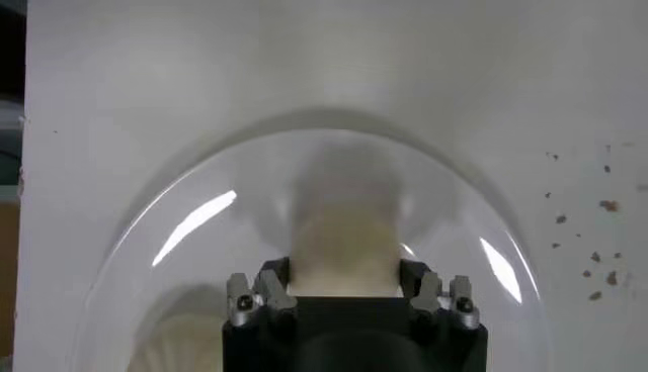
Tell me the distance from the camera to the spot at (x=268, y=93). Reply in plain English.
From the viewpoint of this photo, the spot at (x=268, y=93) is 251 mm away.
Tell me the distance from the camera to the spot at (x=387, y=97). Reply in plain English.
From the viewpoint of this photo, the spot at (x=387, y=97) is 256 mm away.
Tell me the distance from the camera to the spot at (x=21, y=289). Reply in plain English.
From the viewpoint of this photo, the spot at (x=21, y=289) is 235 mm away.
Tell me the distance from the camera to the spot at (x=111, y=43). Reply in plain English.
From the viewpoint of this photo, the spot at (x=111, y=43) is 247 mm away.
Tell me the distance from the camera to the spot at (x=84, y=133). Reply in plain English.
From the viewpoint of this photo, the spot at (x=84, y=133) is 243 mm away.
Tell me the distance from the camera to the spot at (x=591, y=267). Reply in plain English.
From the viewpoint of this photo, the spot at (x=591, y=267) is 259 mm away.
